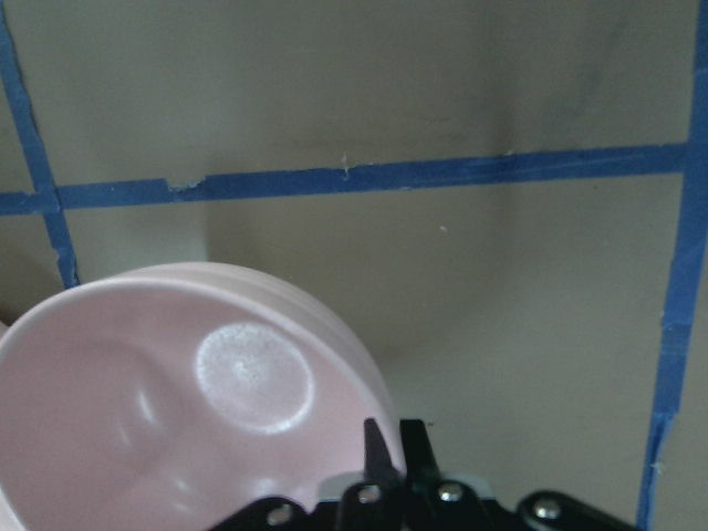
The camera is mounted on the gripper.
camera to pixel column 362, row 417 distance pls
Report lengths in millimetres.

175 mm

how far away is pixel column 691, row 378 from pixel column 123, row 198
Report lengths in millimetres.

231 mm

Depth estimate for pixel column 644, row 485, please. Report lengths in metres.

0.215 m

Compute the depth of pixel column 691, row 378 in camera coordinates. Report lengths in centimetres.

19.4 cm

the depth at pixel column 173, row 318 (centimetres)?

17.4 cm

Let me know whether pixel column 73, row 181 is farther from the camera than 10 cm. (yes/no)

Yes

